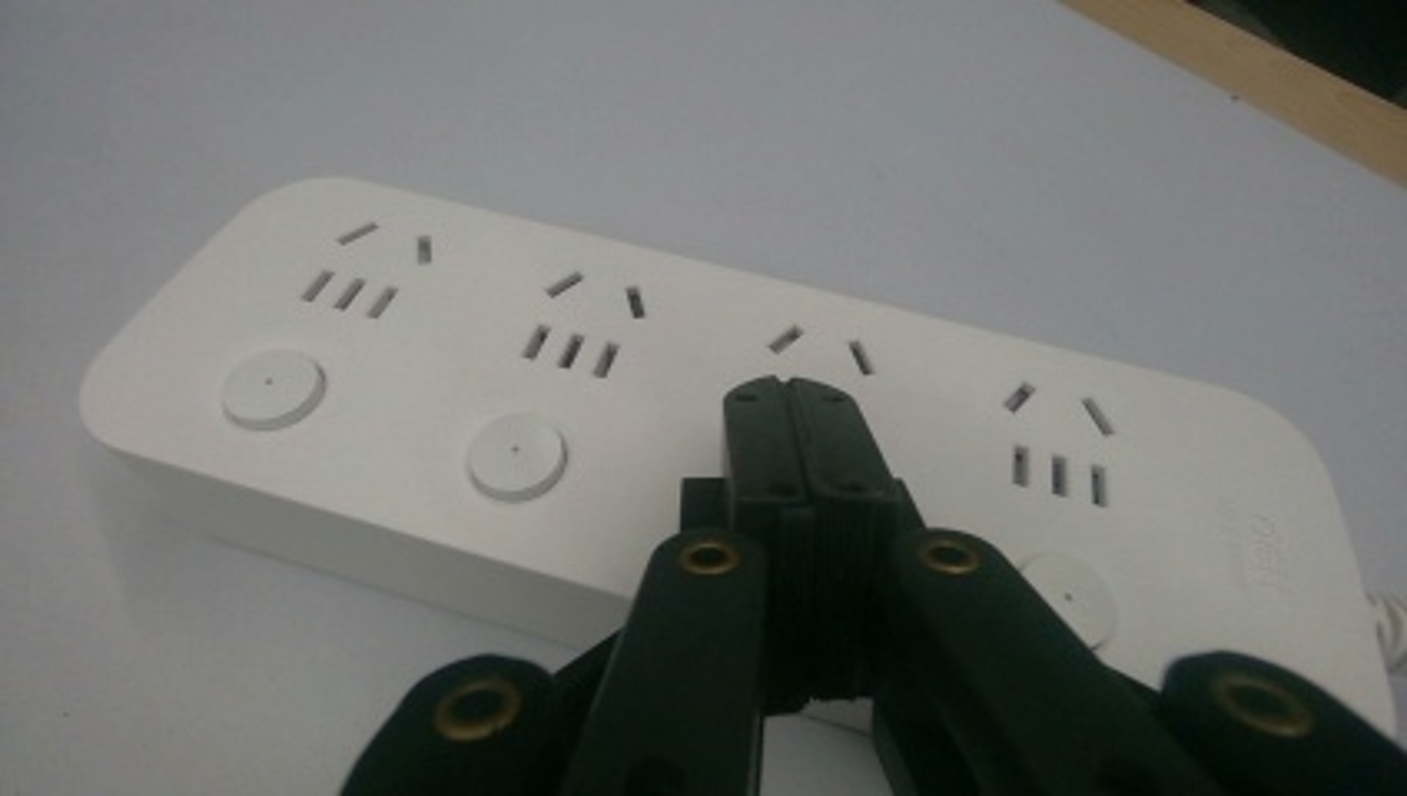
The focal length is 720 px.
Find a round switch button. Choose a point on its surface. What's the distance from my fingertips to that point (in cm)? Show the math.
Where the fingertips would meet: at (759, 439), depth: about 11.2 cm
Round switch button: at (277, 383), depth: about 11.5 cm
Forward = object depth - fingertip depth = 11.5 - 11.2 = 0.3 cm
Right of the fingertips: about -7.7 cm
Down from the fingertips: about -0.9 cm
Straight-line distance = sqrt(forward^2 + right^2 + down^2) = sqrt(0.3^2 + (-7.7)^2 + (-0.9)^2) = 7.8 cm
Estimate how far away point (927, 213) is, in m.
0.199
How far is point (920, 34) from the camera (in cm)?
25.2
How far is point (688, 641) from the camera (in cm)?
6.1
